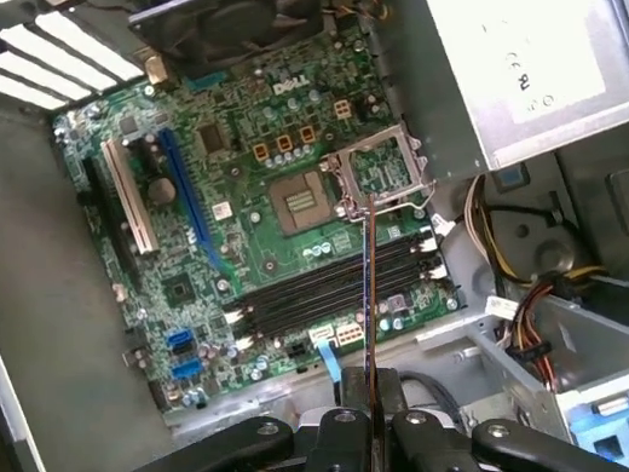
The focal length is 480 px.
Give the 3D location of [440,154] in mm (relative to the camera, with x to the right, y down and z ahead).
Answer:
(77, -49, 286)

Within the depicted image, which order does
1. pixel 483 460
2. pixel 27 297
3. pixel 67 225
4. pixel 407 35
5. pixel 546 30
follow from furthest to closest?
pixel 67 225 > pixel 27 297 > pixel 407 35 > pixel 546 30 > pixel 483 460

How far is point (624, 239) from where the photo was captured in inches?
11.39

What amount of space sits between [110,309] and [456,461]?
0.325 meters

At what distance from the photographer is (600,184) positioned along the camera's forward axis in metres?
0.309

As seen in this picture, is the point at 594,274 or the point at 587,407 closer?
the point at 587,407

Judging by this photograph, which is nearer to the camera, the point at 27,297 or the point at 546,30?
the point at 546,30

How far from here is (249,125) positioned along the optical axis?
360 millimetres

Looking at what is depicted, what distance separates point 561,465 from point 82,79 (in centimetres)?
36.0

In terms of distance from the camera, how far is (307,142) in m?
0.351

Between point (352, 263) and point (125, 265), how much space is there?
17.2 centimetres

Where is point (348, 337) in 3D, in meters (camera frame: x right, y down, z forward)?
(0.026, 0.074, 0.351)

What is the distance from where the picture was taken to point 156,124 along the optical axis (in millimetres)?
364

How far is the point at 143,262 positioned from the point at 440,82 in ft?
0.834

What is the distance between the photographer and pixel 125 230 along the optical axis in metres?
0.359

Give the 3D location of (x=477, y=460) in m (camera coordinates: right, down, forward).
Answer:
(0.035, 0.048, 0.100)

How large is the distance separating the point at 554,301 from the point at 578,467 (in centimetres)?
23.3

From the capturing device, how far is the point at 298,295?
357mm

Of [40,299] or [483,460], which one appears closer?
[483,460]

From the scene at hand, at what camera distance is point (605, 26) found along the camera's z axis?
0.670ft

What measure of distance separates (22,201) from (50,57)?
3.63 inches

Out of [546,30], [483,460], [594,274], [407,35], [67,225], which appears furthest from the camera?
[67,225]

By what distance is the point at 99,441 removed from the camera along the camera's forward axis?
30.1cm
